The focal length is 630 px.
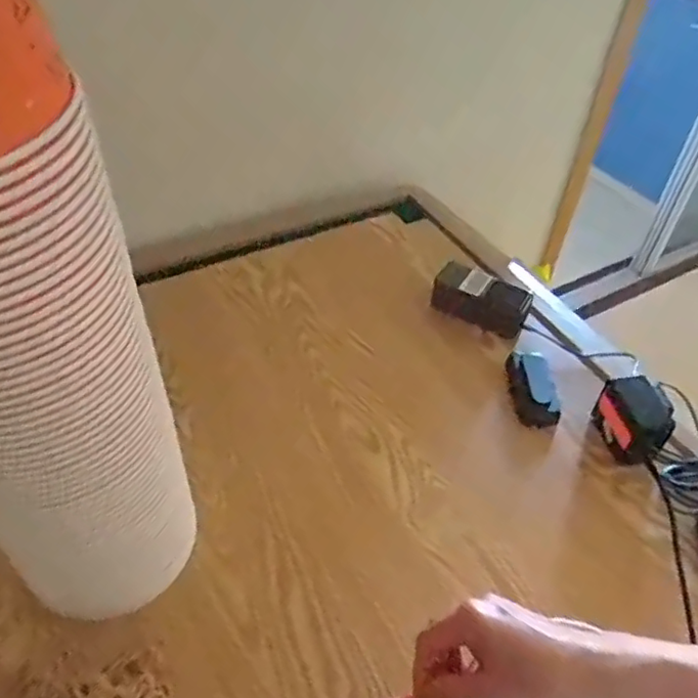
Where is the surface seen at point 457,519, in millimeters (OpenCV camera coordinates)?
(117, 182, 677)

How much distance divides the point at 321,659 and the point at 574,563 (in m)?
0.276

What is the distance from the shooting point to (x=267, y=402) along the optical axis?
0.773 meters

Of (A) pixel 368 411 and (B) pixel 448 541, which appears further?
(A) pixel 368 411

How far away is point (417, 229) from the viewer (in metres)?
1.027

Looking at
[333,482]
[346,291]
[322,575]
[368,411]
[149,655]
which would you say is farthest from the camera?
[346,291]

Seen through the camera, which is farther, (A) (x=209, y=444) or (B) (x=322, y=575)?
(A) (x=209, y=444)

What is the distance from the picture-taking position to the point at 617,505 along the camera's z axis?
27.43 inches

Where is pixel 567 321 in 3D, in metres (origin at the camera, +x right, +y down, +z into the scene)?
(0.311, -0.039, 0.900)

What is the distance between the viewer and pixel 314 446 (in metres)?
0.736

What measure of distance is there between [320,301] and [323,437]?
241 millimetres

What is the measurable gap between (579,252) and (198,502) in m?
1.934

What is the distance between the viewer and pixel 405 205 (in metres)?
1.057

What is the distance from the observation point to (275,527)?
0.653 meters

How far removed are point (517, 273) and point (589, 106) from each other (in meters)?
1.116

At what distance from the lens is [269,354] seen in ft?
2.740

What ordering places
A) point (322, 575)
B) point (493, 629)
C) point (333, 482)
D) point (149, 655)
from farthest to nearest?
point (333, 482), point (322, 575), point (149, 655), point (493, 629)

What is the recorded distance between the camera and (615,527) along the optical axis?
2.232 feet

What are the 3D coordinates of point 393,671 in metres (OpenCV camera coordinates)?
(0.040, 0.291, 0.570)

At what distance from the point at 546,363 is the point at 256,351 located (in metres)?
0.376

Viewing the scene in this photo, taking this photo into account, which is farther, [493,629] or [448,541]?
[448,541]

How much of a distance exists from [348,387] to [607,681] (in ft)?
1.552

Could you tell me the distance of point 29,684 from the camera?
520mm
